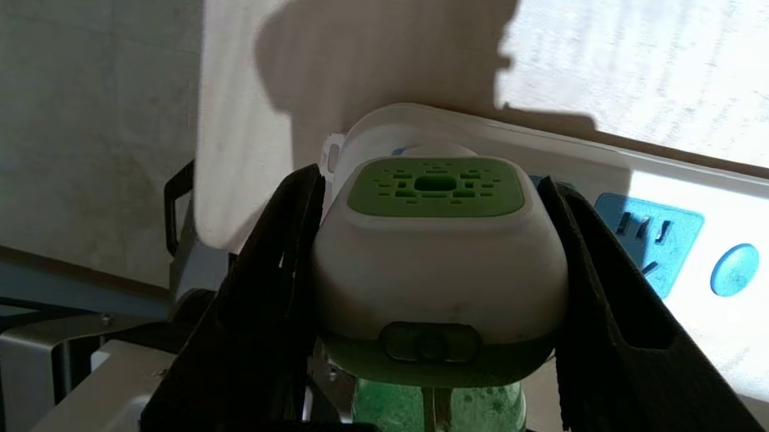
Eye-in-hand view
Actual length of the round blue button, please. In cm, please.
Answer: approximately 2.3 centimeters
Depth estimate for the round blue button, please. In cm, please.
Answer: approximately 19.2 centimeters
